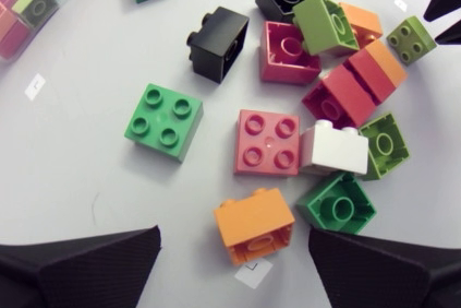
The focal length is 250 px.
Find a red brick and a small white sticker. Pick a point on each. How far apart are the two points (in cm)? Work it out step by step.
Red brick: at (268, 141), depth ≈ 12.0 cm
Small white sticker: at (35, 85), depth ≈ 13.2 cm
Difference in the image plane ≈ 17.2 cm
Depth difference = 13.2 - 12.0 = 1.2 cm
Straight-line distance = sqrt(difference in the image plane^2 + depth difference^2) = sqrt(17.2^2 + 1.2^2) = 17.2 cm
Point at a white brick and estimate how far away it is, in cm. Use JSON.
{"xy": [337, 150], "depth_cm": 11.2}
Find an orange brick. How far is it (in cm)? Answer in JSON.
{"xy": [255, 225], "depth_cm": 10.2}
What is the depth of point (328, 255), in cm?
9.0
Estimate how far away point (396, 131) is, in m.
0.127
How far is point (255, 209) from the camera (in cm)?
10.5
